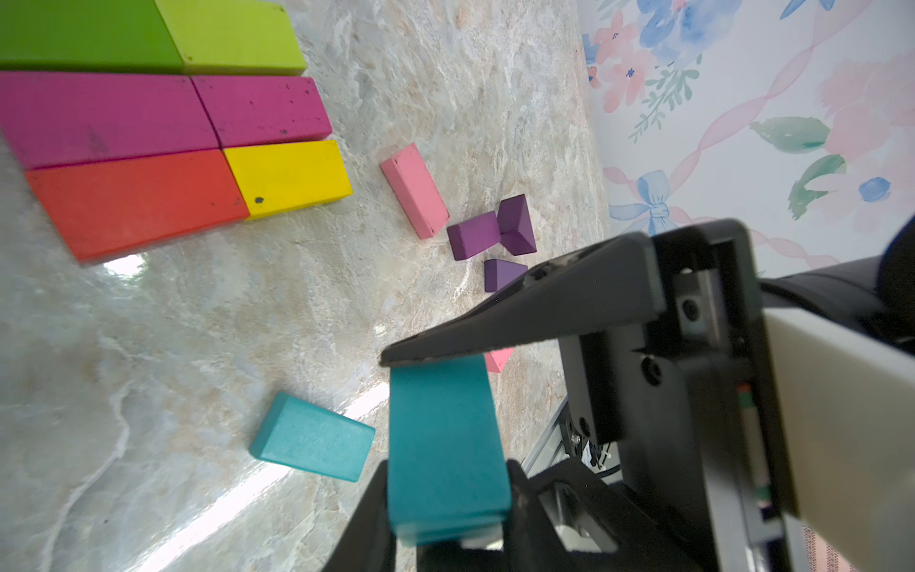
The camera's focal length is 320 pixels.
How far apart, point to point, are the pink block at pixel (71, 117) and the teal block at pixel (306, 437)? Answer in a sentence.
The actual distance between the pink block at pixel (71, 117) and the teal block at pixel (306, 437) is close to 0.151 m.
